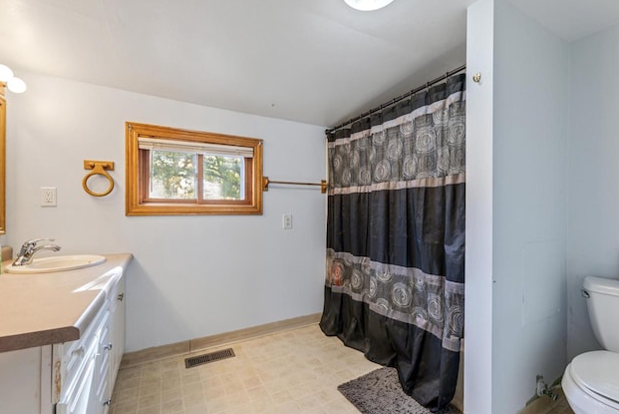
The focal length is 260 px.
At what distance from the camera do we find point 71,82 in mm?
1798

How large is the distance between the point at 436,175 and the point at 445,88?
0.50m

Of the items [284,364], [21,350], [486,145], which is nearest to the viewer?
[21,350]

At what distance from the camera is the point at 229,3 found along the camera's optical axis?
3.83 ft

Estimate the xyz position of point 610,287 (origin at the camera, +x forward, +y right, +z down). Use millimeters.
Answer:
(1316, 1546, 415)

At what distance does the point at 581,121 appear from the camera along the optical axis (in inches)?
61.3

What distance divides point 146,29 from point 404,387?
8.13ft

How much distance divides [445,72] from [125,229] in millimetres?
2478

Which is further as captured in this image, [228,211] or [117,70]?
[228,211]

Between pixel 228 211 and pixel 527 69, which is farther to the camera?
pixel 228 211

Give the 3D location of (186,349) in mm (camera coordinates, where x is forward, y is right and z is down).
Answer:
(2102, -984, 1146)

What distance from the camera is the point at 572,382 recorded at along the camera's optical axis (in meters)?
1.10

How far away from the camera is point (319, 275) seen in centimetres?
268

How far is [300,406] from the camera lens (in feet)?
5.01

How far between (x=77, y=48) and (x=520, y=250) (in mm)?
2598

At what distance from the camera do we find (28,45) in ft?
4.70

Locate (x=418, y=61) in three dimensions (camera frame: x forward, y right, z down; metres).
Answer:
(1.58, 0.66, -0.88)

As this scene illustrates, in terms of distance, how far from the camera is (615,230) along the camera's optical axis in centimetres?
143

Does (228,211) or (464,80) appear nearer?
(464,80)

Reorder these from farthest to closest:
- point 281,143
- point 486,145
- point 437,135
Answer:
point 281,143, point 437,135, point 486,145

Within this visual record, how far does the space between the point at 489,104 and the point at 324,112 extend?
139 cm

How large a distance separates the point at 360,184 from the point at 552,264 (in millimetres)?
1336

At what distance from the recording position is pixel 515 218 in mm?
1284
